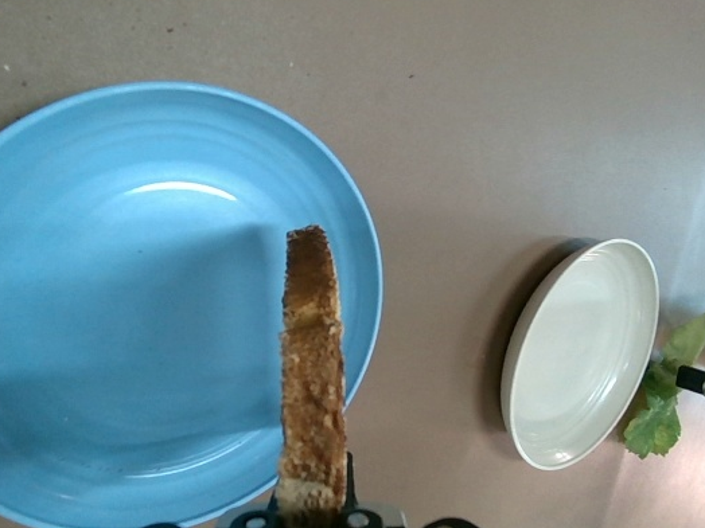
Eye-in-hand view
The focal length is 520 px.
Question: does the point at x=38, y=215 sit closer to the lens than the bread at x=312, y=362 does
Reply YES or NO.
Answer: NO

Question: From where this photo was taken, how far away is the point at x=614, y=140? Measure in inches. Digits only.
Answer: 16.3

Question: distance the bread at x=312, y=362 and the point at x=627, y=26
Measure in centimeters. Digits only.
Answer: 39.5

